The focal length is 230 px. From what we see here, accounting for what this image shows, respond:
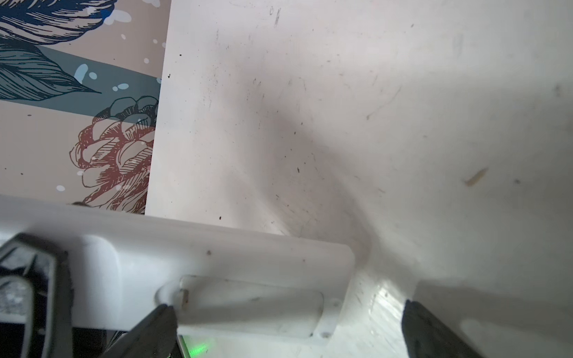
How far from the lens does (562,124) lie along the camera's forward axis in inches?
2.76

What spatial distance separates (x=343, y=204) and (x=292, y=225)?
0.042 m

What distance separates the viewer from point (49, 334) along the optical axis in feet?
0.275

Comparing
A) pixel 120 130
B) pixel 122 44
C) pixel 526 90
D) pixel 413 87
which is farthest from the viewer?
pixel 120 130

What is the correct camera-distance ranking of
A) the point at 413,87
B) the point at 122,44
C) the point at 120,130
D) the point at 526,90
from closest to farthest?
the point at 526,90 → the point at 413,87 → the point at 122,44 → the point at 120,130

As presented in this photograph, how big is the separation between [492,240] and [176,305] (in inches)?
4.75

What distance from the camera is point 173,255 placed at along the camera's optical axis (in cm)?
9.0

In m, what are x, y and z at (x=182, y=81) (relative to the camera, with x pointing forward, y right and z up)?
(0.311, -0.138, 0.121)

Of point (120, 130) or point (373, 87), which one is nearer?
point (373, 87)

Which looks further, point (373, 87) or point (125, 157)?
point (125, 157)

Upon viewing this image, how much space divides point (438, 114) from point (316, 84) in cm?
7.1

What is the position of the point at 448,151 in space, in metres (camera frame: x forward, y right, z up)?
(0.091, 0.064, 0.010)

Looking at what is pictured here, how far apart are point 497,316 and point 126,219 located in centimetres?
14.0

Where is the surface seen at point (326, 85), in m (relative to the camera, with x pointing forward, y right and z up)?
(0.136, 0.024, 0.051)

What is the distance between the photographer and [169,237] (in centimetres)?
9.1

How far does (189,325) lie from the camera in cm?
9.7

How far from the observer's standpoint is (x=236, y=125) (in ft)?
0.683

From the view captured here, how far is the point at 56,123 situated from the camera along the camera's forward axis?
380 millimetres

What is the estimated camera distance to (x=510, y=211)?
0.256 ft

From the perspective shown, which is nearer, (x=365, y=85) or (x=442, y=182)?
(x=442, y=182)

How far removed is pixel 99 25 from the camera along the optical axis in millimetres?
369

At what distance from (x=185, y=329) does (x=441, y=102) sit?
5.42 inches

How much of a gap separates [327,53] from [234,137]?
10.9 cm
